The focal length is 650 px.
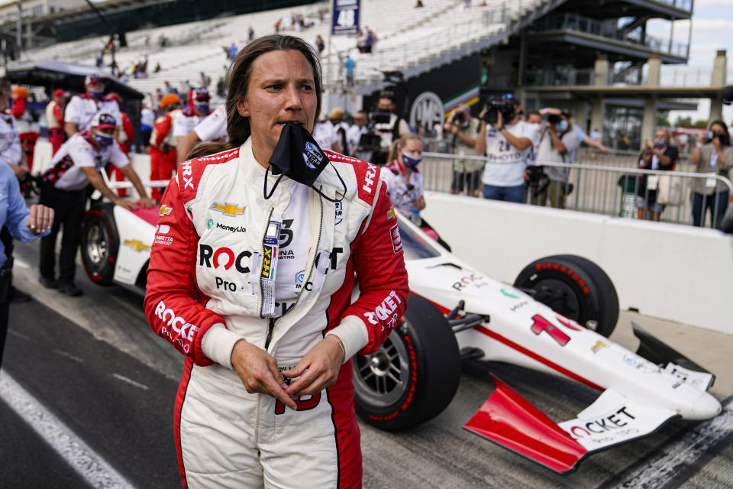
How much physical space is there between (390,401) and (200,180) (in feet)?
7.33

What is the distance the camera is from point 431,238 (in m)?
4.71

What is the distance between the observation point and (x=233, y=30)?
4678cm

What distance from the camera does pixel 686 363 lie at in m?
3.71

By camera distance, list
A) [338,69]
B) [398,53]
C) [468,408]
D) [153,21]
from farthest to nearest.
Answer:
[153,21]
[398,53]
[338,69]
[468,408]

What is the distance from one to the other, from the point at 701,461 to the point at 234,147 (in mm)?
2903

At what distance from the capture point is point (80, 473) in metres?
3.14

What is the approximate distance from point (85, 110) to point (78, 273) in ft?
8.97

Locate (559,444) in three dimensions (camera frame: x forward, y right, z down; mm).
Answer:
(2895, 856, 886)

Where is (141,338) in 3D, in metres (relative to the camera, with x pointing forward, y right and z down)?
(5.01, -1.73, 0.72)

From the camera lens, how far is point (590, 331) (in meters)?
3.81

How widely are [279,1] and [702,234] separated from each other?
1859 inches

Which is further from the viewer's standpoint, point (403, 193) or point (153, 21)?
point (153, 21)

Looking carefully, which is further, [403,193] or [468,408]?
[403,193]

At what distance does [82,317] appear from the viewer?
5.45 meters

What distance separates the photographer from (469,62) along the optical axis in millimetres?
31047

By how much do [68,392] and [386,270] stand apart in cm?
307

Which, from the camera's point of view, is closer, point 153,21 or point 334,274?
point 334,274

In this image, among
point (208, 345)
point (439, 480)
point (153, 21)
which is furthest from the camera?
point (153, 21)

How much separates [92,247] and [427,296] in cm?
325

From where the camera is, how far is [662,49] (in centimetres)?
4553

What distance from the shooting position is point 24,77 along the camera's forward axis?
15.5 m

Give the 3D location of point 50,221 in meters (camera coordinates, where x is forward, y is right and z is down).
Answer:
(2.66, -1.29, -0.09)
